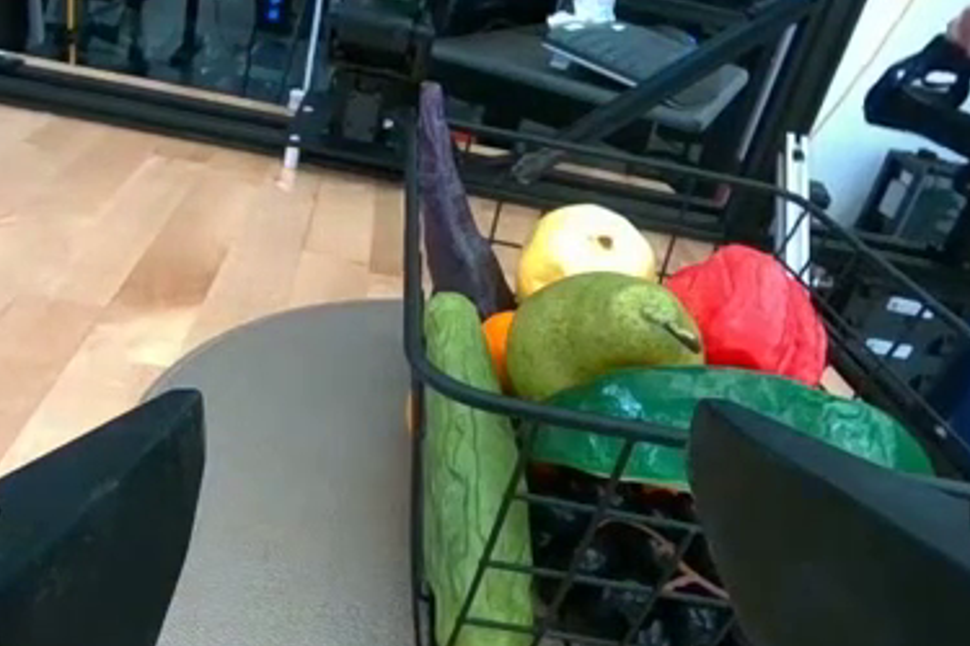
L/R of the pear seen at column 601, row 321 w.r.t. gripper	right
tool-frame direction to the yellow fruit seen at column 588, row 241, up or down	down
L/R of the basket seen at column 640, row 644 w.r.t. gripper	right
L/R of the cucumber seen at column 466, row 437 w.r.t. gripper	right
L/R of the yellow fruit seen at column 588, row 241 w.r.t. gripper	right
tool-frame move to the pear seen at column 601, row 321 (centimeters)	7.6 to the right; 6.5 down; 20.0 forward
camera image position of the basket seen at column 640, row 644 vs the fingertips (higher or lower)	lower
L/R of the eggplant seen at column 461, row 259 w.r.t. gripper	right
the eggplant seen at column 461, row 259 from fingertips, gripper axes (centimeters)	3.4 to the right; 8.0 down; 32.2 forward
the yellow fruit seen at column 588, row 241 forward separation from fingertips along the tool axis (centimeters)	32.1
